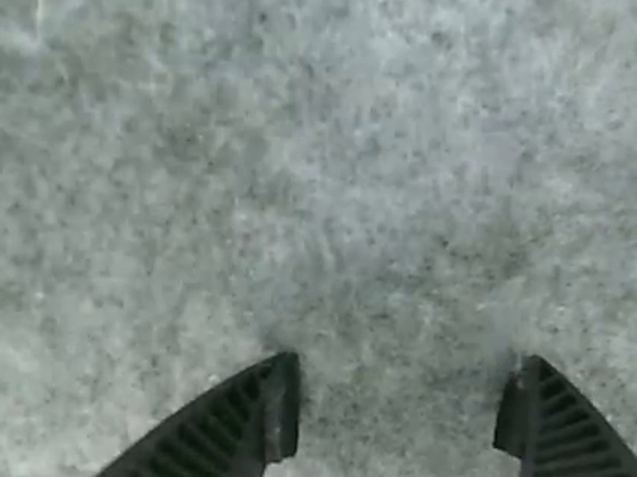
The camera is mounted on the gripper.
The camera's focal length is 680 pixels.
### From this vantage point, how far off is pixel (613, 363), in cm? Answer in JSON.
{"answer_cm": 12.1}

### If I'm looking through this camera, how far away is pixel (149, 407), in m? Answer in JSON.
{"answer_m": 0.119}

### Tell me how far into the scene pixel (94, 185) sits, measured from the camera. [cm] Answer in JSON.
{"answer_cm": 11.1}

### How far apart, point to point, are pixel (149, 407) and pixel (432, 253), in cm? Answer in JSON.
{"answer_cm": 5.6}

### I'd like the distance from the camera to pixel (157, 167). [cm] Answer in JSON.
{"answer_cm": 11.1}

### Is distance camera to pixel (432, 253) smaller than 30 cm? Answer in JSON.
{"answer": true}

